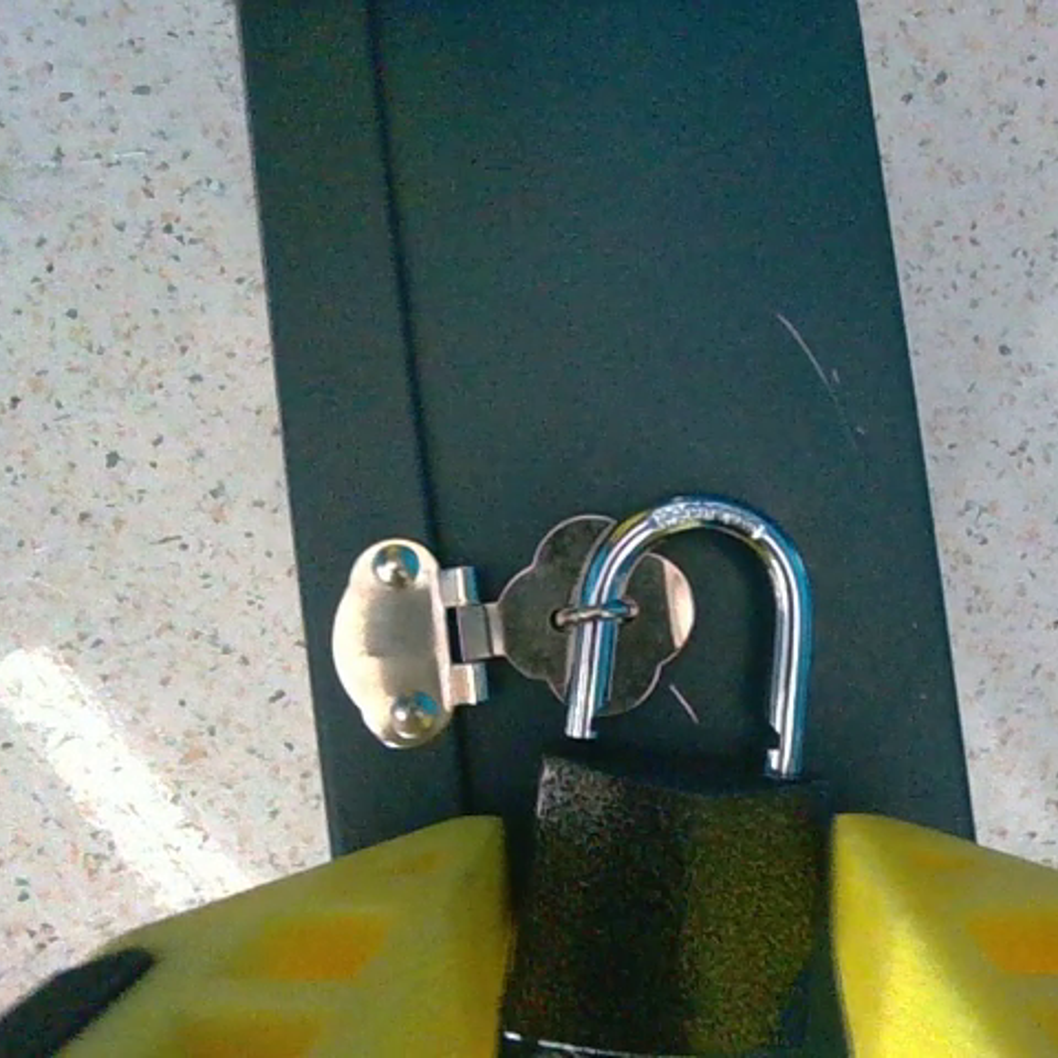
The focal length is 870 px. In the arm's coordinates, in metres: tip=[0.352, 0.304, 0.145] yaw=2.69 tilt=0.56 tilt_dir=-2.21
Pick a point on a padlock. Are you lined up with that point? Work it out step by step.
Padlock: at (675, 807)
Going straight down, the gripper lands at: (668, 858)
Gap right in the picture ~ 0.000 m
Gap up in the picture ~ 0.005 m
Picture right, in the arm's axes = (cos(yaw), sin(yaw)) = (cos(2.69), sin(2.69)) = (-0.900, 0.436)
Picture up, in the arm's axes = (-sin(yaw), cos(yaw)) = (-0.436, -0.900)
Move = gap right * picture right + gap up * picture up = 0.000 * (-0.900, 0.436) + 0.005 * (-0.436, -0.900) = (-0.002, -0.005) m
Goal = tip + move = (0.352, 0.304) + (-0.002, -0.005) = (0.350, 0.299) m
Distance to move = sqrt((-0.002)**2 + (-0.005)**2) = 0.005 m
Lined up (within 0.02 m)? 0.005 < 0.02, so yes
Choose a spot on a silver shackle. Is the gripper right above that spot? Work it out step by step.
Silver shackle: at (792, 618)
Going straight down, the gripper lands at: (668, 858)
Gap right in the picture ~ 0.015 m
Gap up in the picture ~ 0.025 m
Picture right, in the arm's axes = (cos(yaw), sin(yaw)) = (cos(2.69), sin(2.69)) = (-0.900, 0.436)
Picture up, in the arm's axes = (-sin(yaw), cos(yaw)) = (-0.436, -0.900)
Move = gap right * picture right + gap up * picture up = 0.015 * (-0.900, 0.436) + 0.025 * (-0.436, -0.900) = (-0.024, -0.016) m
Goal = tip + move = (0.352, 0.304) + (-0.024, -0.016) = (0.328, 0.288) m
Distance to move = sqrt((-0.024)**2 + (-0.016)**2) = 0.029 m
Lined up (within 0.02 m)? 0.029 >= 0.02, so no
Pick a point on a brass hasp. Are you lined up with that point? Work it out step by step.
Brass hasp: at (424, 644)
Going straight down, the gripper lands at: (668, 858)
Gap right in the picture ~ -0.027 m
Gap up in the picture ~ 0.023 m
Picture right, in the arm's axes = (cos(yaw), sin(yaw)) = (cos(2.69), sin(2.69)) = (-0.900, 0.436)
Picture up, in the arm's axes = (-sin(yaw), cos(yaw)) = (-0.436, -0.900)
Move = gap right * picture right + gap up * picture up = -0.027 * (-0.900, 0.436) + 0.023 * (-0.436, -0.900) = (0.014, -0.032) m
Goal = tip + move = (0.352, 0.304) + (0.014, -0.032) = (0.366, 0.272) m
Distance to move = sqrt(0.014**2 + (-0.032)**2) = 0.035 m
Lined up (within 0.02 m)? 0.035 >= 0.02, so no
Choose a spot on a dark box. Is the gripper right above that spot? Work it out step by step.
Dark box: at (609, 265)
Going straight down, the gripper lands at: (668, 858)
Gap right in the picture ~ -0.006 m
Gap up in the picture ~ 0.067 m
Picture right, in the arm's axes = (cos(yaw), sin(yaw)) = (cos(2.69), sin(2.69)) = (-0.900, 0.436)
Picture up, in the arm's axes = (-sin(yaw), cos(yaw)) = (-0.436, -0.900)
Move = gap right * picture right + gap up * picture up = -0.006 * (-0.900, 0.436) + 0.067 * (-0.436, -0.900) = (-0.024, -0.063) m
Goal = tip + move = (0.352, 0.304) + (-0.024, -0.063) = (0.328, 0.241) m
Distance to move = sqrt((-0.024)**2 + (-0.063)**2) = 0.067 m
Lined up (within 0.02 m)? 0.067 >= 0.02, so no
